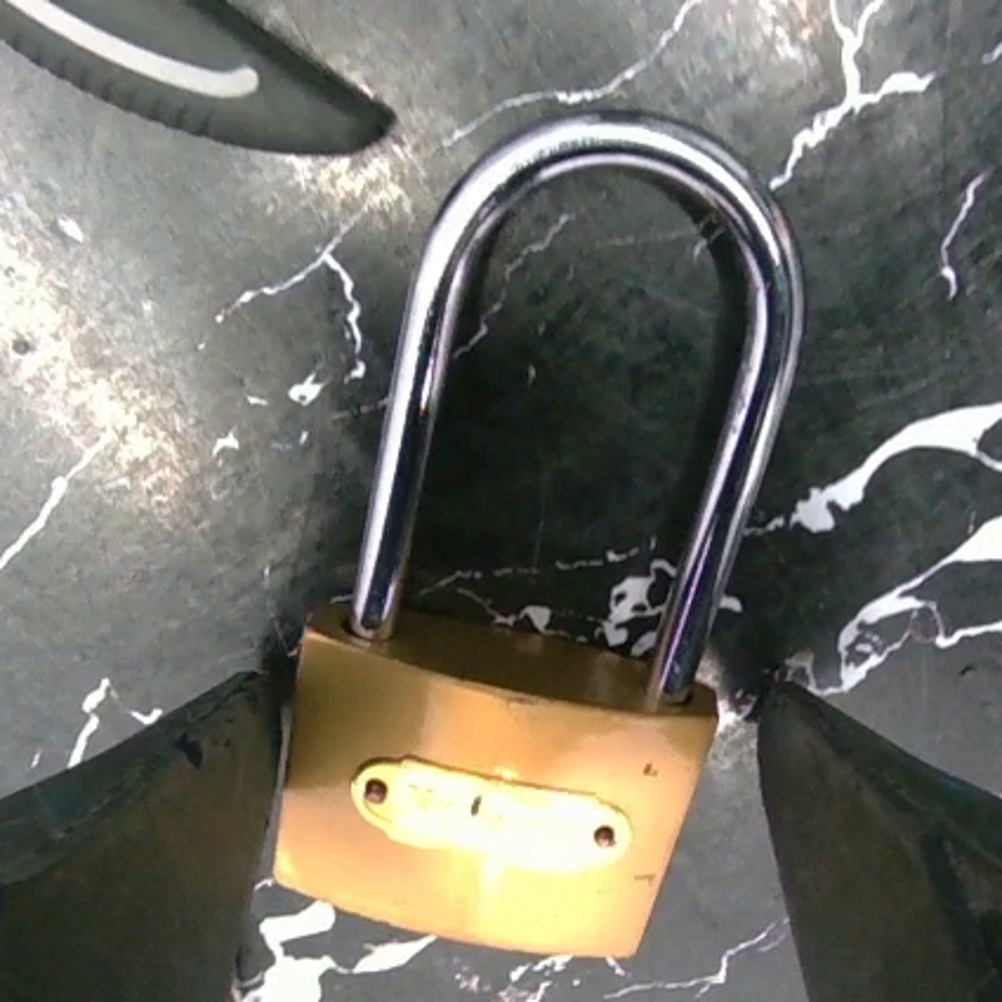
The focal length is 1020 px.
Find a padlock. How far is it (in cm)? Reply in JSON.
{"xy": [496, 753], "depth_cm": 13.2}
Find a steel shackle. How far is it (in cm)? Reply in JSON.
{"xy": [635, 142], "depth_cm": 11.5}
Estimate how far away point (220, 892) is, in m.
0.12
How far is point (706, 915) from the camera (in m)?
0.17
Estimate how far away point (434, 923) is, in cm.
14.2
